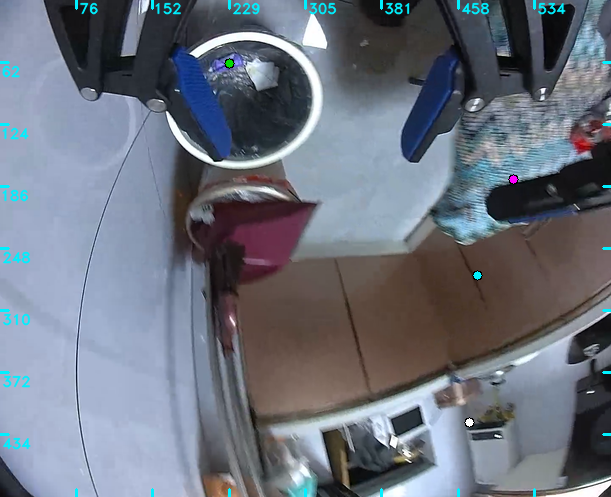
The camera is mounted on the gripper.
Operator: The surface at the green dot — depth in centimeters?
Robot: The surface at the green dot sits about 42.5 cm away.
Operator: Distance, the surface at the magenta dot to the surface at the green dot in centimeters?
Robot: Looks like 56.3 cm.
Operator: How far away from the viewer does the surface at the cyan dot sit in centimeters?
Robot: Roughly 89.1 cm from the viewpoint.
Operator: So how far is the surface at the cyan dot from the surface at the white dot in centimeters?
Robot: 128.2 cm or so.
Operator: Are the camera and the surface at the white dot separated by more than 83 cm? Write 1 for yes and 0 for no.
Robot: 1
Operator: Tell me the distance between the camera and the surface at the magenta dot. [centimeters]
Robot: 28.2 cm from the camera.
